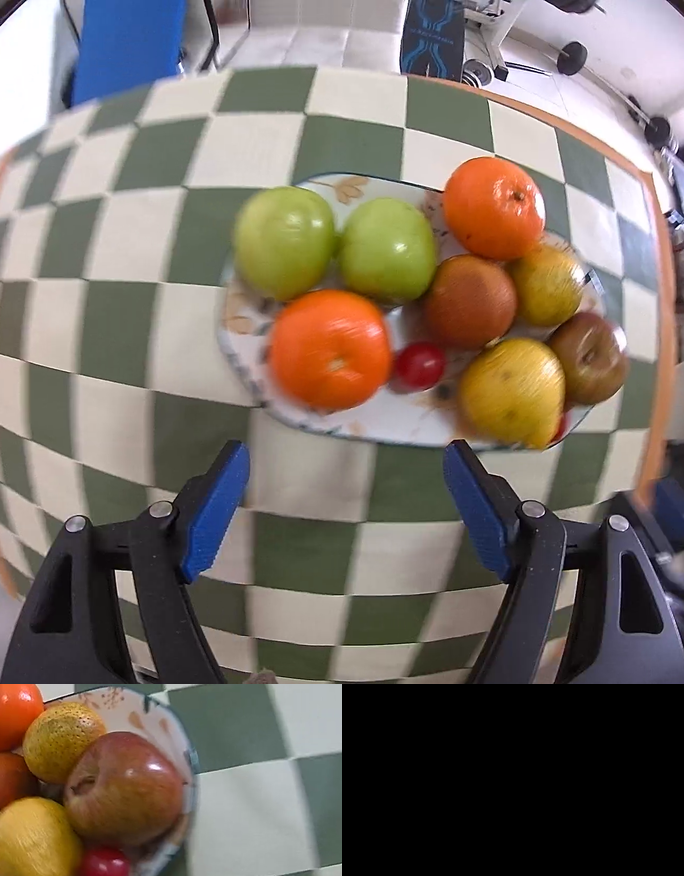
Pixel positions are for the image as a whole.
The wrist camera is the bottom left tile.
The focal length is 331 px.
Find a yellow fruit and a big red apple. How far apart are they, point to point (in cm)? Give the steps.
Yellow fruit: pixel (34, 846), depth ≈ 15.3 cm
Big red apple: pixel (124, 787), depth ≈ 14.7 cm
Gap across the image ≈ 5.3 cm
Depth gap = 15.3 - 14.7 = 0.6 cm
Total distance = √(gap across the image² + depth gap²) = √(5.3² + 0.6²) = 5.3 cm
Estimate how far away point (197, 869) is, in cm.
19.5
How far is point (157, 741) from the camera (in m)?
0.201
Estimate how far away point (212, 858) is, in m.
0.194
